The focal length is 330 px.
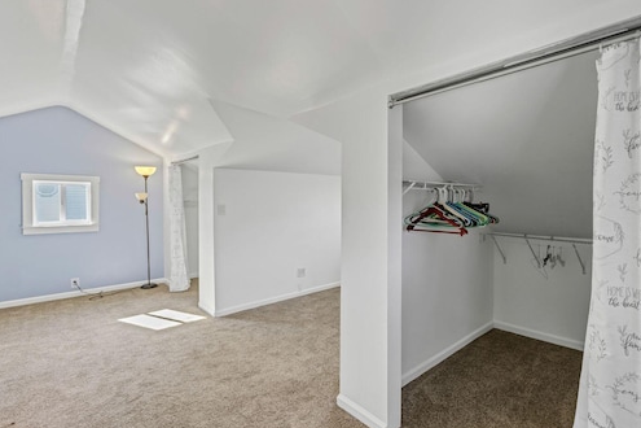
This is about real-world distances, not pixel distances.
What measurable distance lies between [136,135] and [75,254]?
6.26ft

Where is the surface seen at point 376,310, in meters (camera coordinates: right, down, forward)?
(0.32, 0.56, 1.96)

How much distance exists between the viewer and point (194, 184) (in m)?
5.54

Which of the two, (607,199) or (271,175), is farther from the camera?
(271,175)

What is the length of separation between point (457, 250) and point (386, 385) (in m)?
1.46

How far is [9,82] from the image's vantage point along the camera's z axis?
10.1 ft

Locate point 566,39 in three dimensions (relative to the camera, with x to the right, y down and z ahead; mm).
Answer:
(886, -632, 1200)

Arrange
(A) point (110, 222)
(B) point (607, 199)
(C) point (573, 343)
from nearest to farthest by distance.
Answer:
(B) point (607, 199) → (C) point (573, 343) → (A) point (110, 222)

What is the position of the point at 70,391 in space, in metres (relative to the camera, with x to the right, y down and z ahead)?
(-1.80, 1.27, 2.34)

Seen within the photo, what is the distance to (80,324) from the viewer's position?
357 centimetres

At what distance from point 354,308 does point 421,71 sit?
1.41 metres

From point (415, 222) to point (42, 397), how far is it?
113 inches

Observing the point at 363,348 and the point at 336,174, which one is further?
the point at 336,174

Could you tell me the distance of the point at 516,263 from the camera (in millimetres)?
3382

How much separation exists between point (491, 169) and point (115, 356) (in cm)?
346

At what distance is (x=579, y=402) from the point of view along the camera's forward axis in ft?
3.90

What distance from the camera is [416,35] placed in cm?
149

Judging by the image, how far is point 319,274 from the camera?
491 centimetres

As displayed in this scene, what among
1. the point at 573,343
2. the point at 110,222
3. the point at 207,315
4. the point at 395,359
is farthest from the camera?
the point at 110,222

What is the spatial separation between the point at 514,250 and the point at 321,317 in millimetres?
2137

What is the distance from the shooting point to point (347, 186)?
2.08 meters

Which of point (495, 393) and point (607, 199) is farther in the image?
point (495, 393)

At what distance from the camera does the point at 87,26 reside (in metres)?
2.18
